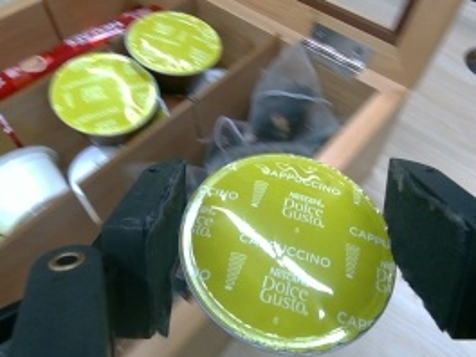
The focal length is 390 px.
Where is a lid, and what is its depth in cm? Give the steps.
Location: (287, 258)
Edges: (181, 253), (390, 253)
Apparent size = 390 - 181 = 209 px
Actual size ≈ 5.1 cm
Depth = focal length * actual size / apparent size = 390 * 5.1 / 209 = 9.5 cm
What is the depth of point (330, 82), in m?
0.220
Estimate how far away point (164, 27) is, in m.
0.230
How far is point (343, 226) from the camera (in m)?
0.099
